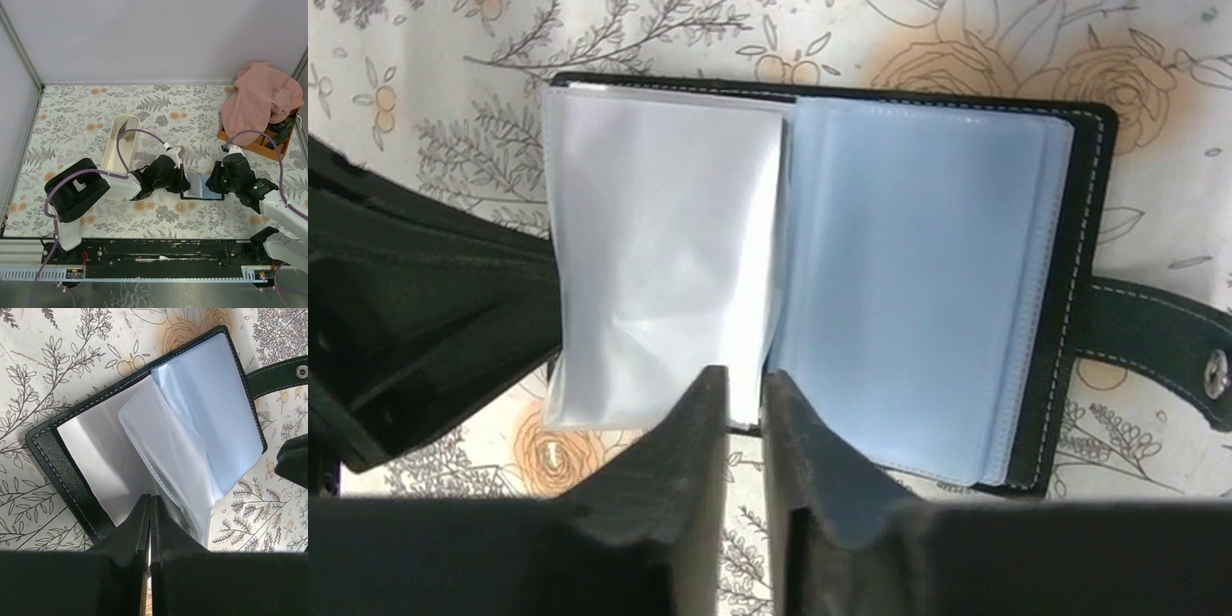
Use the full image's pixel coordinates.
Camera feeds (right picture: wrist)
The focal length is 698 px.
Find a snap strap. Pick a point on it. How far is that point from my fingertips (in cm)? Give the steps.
Where the fingertips would meet: pixel (745, 384), depth ~ 14.9 cm
Snap strap: pixel (1172, 358), depth ~ 16.1 cm
Forward = object depth - fingertip depth = 16.1 - 14.9 = 1.2 cm
Right of the fingertips ~ 10.0 cm
Down from the fingertips ~ -0.5 cm
Total distance = sqrt(forward**2 + right**2 + down**2) = sqrt(1.2**2 + 10.0**2 + (-0.5)**2) = 10.1 cm
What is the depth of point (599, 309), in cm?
19.5
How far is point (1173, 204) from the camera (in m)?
0.165
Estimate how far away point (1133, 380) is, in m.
0.175
